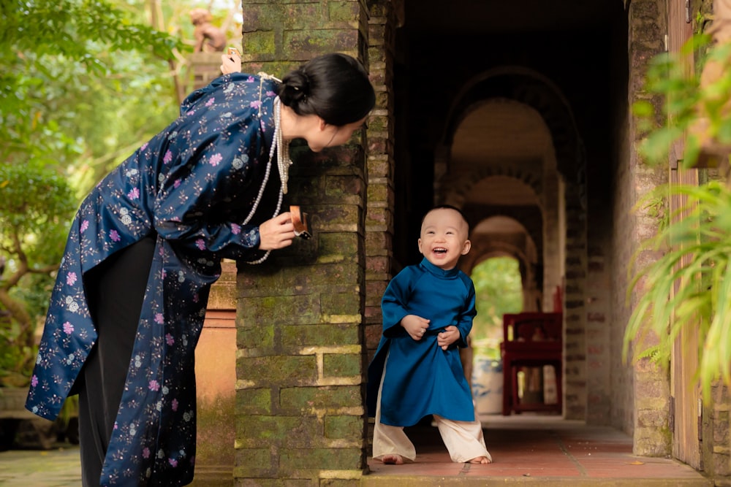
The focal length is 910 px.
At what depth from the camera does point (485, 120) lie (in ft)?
38.0

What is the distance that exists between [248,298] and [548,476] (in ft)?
4.06

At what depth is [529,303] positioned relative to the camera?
17062 millimetres

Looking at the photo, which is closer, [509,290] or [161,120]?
[161,120]

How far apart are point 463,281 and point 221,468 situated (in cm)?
135

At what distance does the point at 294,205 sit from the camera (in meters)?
3.28

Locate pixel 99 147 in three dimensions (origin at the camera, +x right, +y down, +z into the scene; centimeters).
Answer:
(-472, -172, 1620)

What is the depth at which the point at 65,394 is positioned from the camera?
287cm

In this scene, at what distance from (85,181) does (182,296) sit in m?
11.9

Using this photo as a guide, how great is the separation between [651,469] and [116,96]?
13461mm

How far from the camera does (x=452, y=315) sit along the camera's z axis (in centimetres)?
398

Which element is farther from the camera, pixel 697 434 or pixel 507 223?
pixel 507 223

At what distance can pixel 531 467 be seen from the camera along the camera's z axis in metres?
3.58

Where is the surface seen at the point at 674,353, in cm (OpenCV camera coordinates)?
(136, 49, 401)

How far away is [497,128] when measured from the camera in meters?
11.9

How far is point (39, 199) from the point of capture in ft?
28.0

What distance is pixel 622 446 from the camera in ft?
16.7

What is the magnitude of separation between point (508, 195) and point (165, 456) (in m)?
13.6

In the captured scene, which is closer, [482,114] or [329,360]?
[329,360]

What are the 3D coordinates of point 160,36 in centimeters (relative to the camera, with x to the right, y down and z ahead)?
(-164, -166, 729)

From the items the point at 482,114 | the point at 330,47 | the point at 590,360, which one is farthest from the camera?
the point at 482,114

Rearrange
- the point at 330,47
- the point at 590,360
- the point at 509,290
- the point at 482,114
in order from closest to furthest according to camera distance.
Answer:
the point at 330,47 < the point at 590,360 < the point at 482,114 < the point at 509,290

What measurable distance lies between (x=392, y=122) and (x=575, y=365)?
171 inches
